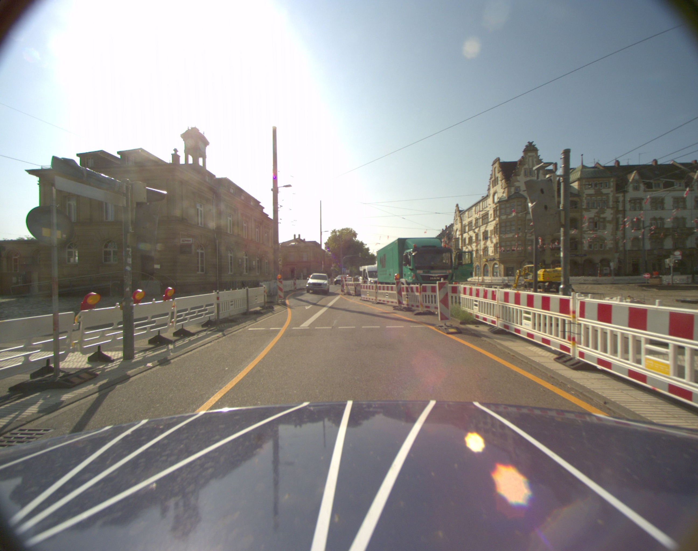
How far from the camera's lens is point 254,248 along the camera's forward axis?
31643 mm

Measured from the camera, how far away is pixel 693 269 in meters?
37.4

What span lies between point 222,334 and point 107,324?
9.59 ft

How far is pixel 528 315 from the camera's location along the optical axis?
488 cm

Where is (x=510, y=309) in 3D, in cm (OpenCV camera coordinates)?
(358, 69, 547)

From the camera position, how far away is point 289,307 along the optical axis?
13.2 m

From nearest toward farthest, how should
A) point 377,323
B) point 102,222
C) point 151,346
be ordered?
point 151,346, point 377,323, point 102,222

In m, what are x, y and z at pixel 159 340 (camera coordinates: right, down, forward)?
(-4.62, 1.51, 5.92)

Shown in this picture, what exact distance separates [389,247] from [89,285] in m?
24.5

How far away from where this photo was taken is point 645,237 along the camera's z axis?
43.3 meters

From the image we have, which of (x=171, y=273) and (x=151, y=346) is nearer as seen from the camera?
(x=151, y=346)

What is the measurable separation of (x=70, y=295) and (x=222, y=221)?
13.2 metres

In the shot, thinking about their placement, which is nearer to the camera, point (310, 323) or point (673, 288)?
point (310, 323)

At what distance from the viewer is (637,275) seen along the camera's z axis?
35067 millimetres

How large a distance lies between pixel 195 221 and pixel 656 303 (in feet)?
118

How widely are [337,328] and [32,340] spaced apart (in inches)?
236

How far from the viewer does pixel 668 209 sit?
43.0 m

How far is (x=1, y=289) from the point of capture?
70.3 feet

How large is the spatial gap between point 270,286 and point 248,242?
43.2 feet

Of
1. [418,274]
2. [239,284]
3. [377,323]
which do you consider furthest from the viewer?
[239,284]

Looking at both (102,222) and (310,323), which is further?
(102,222)

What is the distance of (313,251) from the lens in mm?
67558

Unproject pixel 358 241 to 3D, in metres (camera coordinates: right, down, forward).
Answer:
(2.54, -11.93, 78.97)
